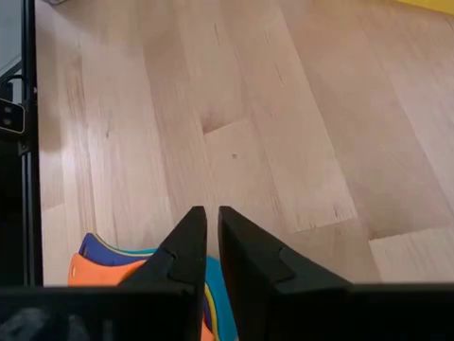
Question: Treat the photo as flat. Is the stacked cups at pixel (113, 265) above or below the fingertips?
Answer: below

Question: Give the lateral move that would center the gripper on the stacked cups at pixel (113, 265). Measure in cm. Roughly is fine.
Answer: left 6

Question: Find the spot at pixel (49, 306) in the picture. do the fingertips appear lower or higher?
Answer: higher

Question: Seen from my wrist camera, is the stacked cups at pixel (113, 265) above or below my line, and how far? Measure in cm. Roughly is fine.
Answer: down 8

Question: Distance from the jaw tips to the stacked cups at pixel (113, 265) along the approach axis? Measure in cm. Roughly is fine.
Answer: 8

